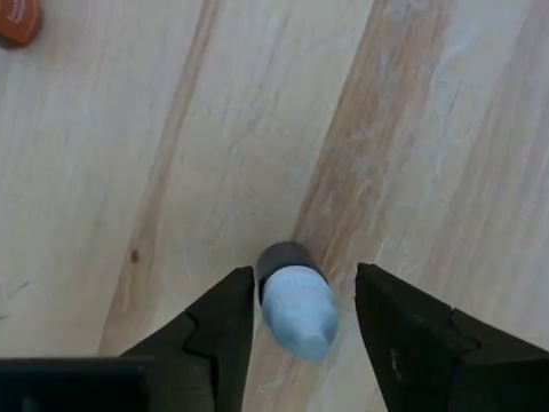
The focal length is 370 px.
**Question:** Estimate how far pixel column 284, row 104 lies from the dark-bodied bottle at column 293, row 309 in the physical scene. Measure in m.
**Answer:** 0.064 metres.

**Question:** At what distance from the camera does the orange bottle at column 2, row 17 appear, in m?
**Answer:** 0.091 metres.

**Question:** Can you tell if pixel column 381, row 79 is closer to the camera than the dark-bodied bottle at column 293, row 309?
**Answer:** No.

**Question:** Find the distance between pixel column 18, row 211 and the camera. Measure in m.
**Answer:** 0.115 metres.

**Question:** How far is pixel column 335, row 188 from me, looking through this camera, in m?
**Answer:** 0.123 metres.

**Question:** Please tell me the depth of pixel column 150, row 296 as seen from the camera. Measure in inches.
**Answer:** 4.9 inches.

